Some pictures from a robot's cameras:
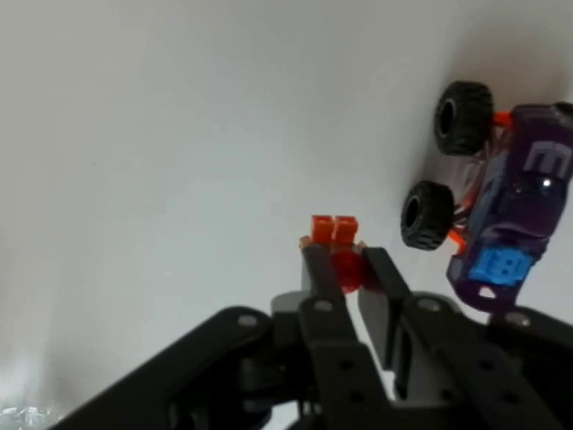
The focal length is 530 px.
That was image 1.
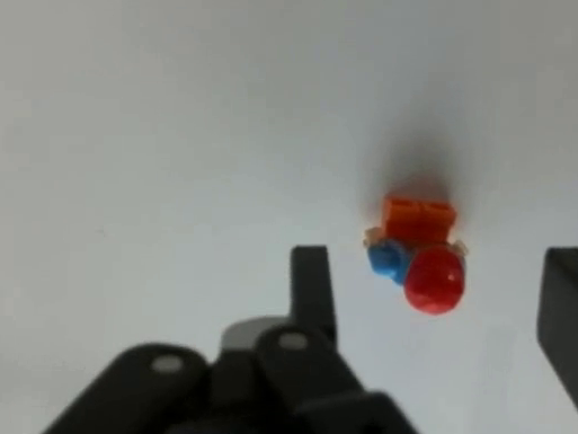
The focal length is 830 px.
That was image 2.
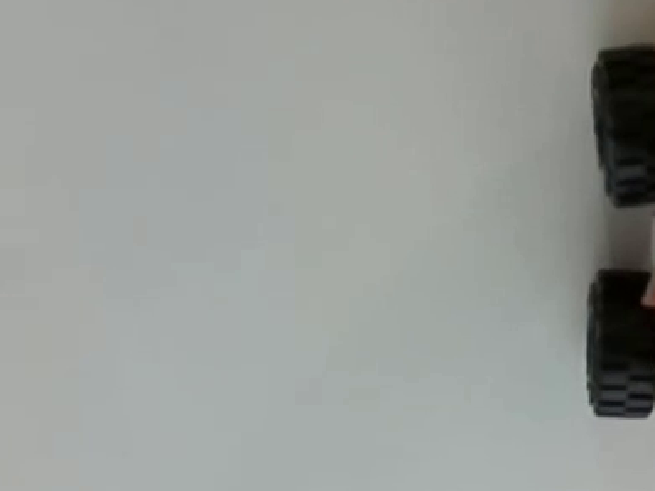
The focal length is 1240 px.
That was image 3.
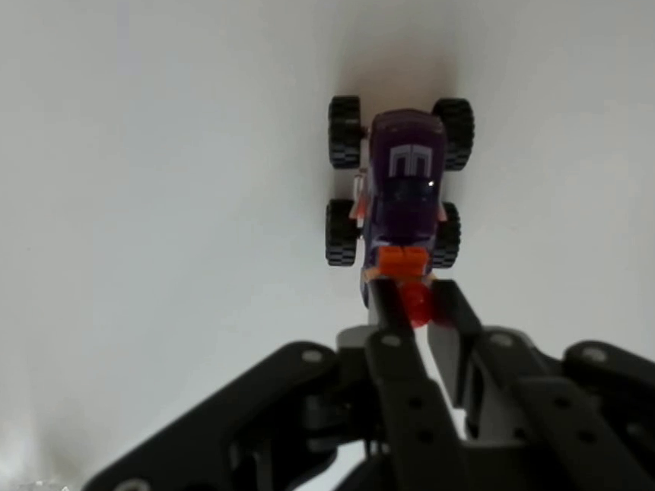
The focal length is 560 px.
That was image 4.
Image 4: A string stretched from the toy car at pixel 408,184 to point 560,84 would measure 8.4 centimeters.
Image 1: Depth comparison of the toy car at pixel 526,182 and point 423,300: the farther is the toy car at pixel 526,182.
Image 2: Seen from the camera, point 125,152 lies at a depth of 18.8 centimeters.
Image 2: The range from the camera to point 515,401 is 21.4 centimeters.
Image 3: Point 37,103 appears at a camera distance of 24.1 centimeters.
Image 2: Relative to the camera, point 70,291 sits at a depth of 20.0 centimeters.
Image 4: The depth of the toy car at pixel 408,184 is 19.0 centimeters.
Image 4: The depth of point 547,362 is 12.5 centimeters.
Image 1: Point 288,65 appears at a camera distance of 20.4 centimeters.
